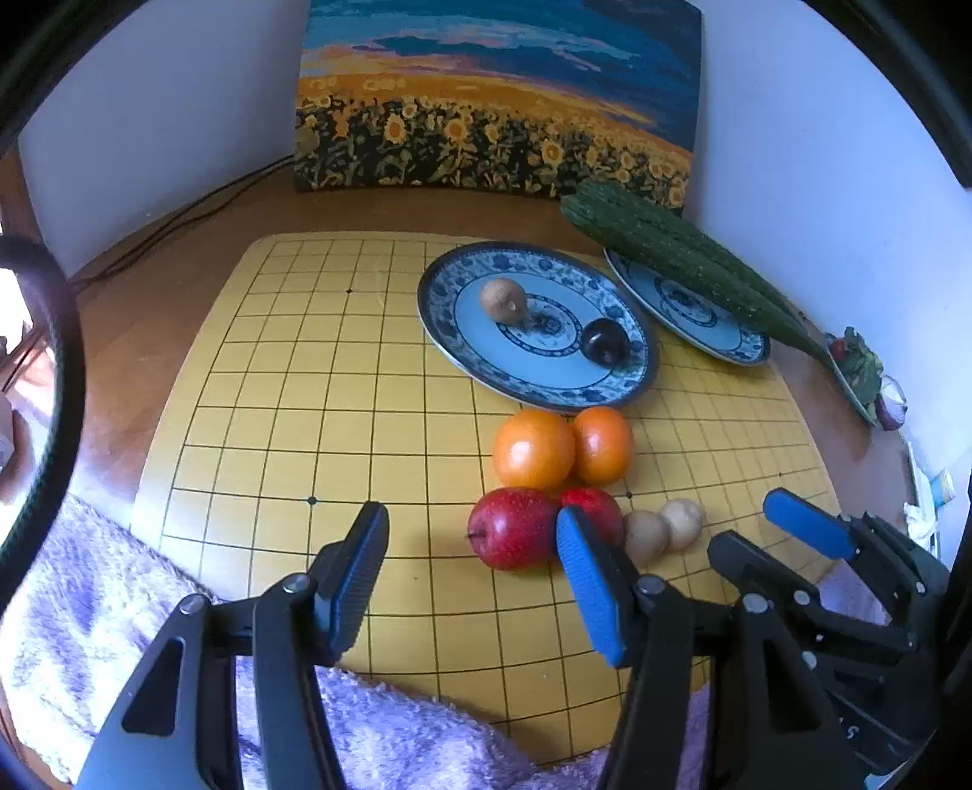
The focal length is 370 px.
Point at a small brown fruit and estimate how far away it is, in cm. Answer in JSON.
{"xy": [501, 297], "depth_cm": 19.2}
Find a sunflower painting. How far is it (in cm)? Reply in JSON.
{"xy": [541, 97], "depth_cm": 28.9}
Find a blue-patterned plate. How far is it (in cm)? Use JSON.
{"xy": [534, 363], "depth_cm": 19.6}
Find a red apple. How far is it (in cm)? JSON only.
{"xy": [511, 530], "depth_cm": 11.7}
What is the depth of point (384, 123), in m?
0.281
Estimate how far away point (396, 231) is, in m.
0.264
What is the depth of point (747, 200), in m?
0.371
